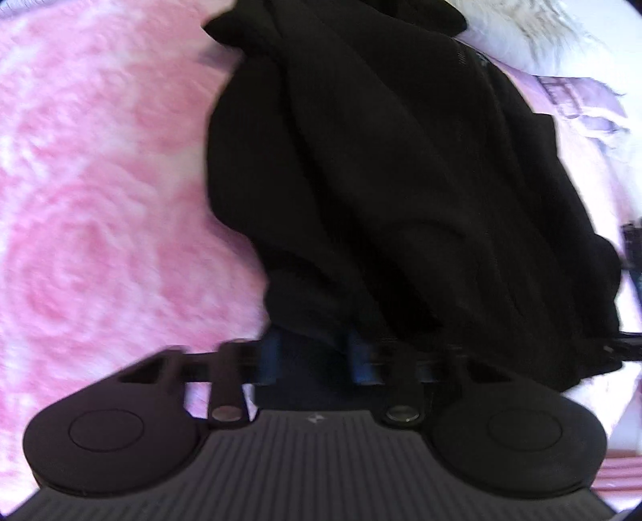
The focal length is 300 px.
> Could you check which is nearer to the camera, the surface at (78, 219) or the surface at (351, 417)? Reply in plain English.
Looking at the surface at (78, 219) and the surface at (351, 417), what sits nearer the lens is the surface at (351, 417).
> Estimate the distance between the camera and the surface at (370, 219). A rough figure will do. Reply in plain English.
The estimated depth of the surface at (370, 219) from the camera is 0.15 meters.
> Check whether the surface at (346, 397) lies at a greater depth than the surface at (150, 66). Write 1 for yes and 0 for no.
0
> What's the depth to the surface at (63, 273)? A rough figure will do. Reply in plain English.
Along the camera's viewing axis, the surface at (63, 273) is 0.12 meters out.
> I'm wondering how far the surface at (150, 66) is from the surface at (346, 397). A rough figure will do. Reply in plain English.
The actual distance between the surface at (346, 397) and the surface at (150, 66) is close to 0.27 meters.
> How far is the surface at (91, 371) to the surface at (78, 219)? A rough figure will do. Reply in plain English.
The surface at (91, 371) and the surface at (78, 219) sit about 0.08 meters from each other.
